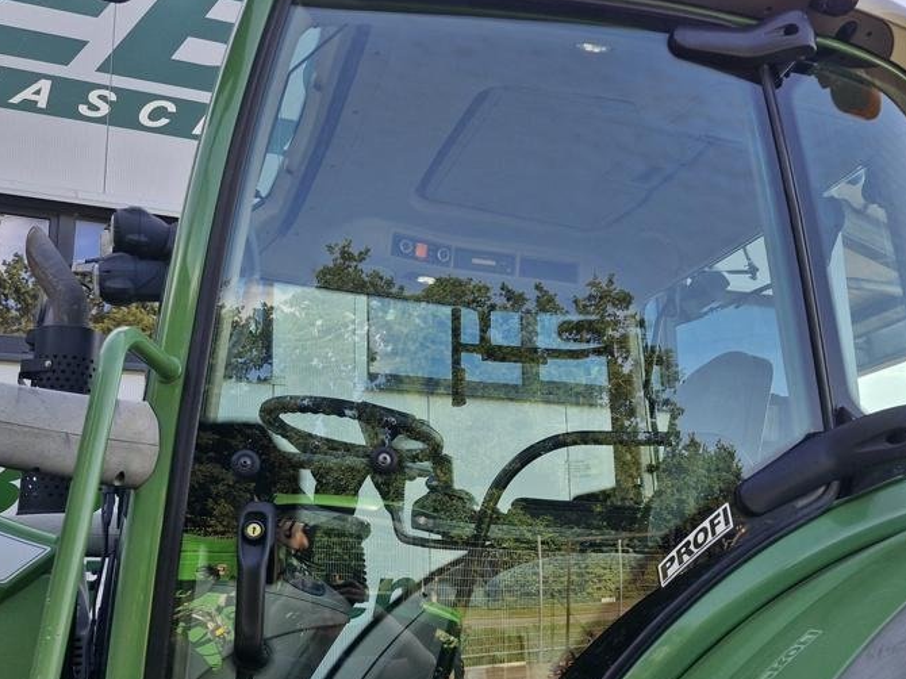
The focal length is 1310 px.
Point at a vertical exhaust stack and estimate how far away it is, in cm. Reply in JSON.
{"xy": [57, 355], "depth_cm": 308.0}
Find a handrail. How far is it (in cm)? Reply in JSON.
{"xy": [70, 586], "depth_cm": 183.3}
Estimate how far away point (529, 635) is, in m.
2.212
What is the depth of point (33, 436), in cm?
202.1
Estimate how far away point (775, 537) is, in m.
2.199
